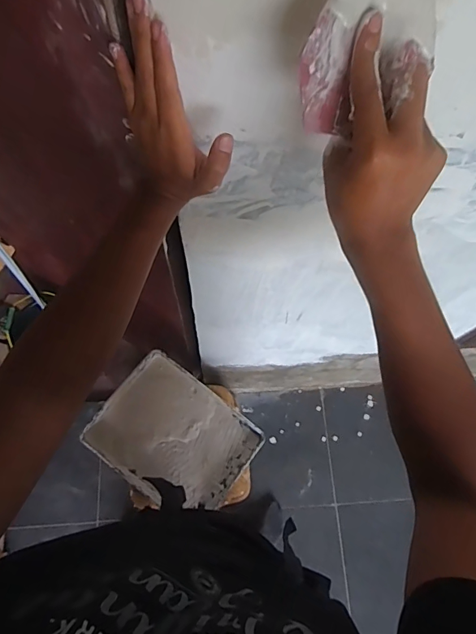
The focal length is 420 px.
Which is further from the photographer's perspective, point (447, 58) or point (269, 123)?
point (269, 123)

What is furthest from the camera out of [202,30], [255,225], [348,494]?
[348,494]

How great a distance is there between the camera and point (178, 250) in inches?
23.94

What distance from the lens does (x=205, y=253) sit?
2.022ft

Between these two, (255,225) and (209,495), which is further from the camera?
(209,495)

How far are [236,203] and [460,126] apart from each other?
243 millimetres

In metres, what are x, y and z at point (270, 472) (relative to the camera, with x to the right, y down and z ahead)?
(0.110, 0.523, 1.425)

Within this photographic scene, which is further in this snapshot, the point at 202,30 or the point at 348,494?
the point at 348,494

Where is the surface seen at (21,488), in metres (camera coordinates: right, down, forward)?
(-0.173, 0.137, 0.337)

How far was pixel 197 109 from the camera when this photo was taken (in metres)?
0.380

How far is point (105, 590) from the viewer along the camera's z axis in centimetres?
28.7

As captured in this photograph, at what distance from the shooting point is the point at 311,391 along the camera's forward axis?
1.525m

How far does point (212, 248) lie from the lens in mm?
604

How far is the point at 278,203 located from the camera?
51.1cm

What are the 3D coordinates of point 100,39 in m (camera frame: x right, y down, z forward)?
(-0.111, -0.225, 0.342)

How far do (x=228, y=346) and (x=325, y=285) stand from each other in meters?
0.391

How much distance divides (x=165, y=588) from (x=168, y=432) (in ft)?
2.306

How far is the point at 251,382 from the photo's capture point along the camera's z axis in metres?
1.428

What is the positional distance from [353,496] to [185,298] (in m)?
1.003

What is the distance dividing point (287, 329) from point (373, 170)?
25.74 inches

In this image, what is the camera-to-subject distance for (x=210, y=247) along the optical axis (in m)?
0.602

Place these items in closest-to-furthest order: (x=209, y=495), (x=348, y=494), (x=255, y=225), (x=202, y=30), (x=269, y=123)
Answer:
1. (x=202, y=30)
2. (x=269, y=123)
3. (x=255, y=225)
4. (x=209, y=495)
5. (x=348, y=494)

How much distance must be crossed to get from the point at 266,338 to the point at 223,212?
1.669 feet
